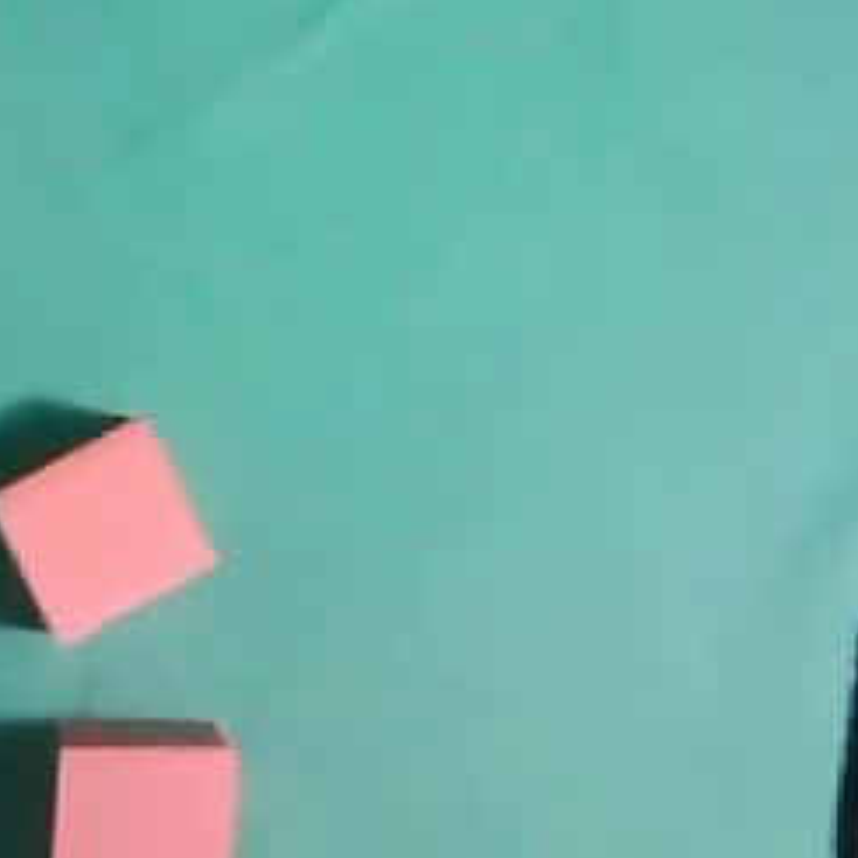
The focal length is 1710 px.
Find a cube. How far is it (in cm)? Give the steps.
Location: (152, 786)
Edge pixels: (54, 826), (236, 826)
Size in pixels = 236 − 54 = 182 px
True size ≈ 3.2 cm
Depth = focal length × true size / size in pixels = 1710 × 3.2 / 182 = 30.1 cm
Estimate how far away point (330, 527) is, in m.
0.338
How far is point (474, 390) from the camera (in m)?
0.346
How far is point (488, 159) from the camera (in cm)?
35.3
